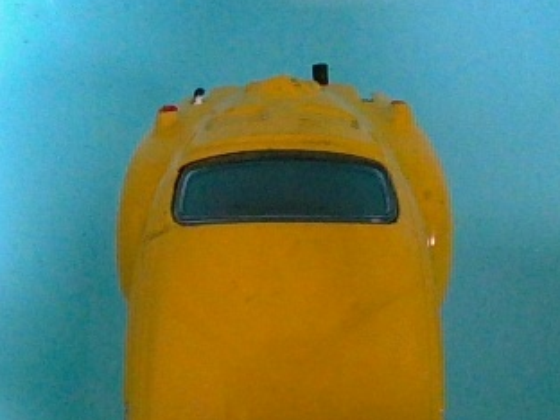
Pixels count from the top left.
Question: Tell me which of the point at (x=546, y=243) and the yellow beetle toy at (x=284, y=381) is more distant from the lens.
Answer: the point at (x=546, y=243)

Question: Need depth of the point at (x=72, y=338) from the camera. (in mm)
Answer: 148 mm

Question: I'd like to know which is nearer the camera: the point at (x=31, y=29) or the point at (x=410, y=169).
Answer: the point at (x=410, y=169)

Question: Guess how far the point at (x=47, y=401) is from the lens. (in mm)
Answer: 144 mm

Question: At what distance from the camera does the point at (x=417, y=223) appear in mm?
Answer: 87 mm

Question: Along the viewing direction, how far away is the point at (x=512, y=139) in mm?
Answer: 156 mm

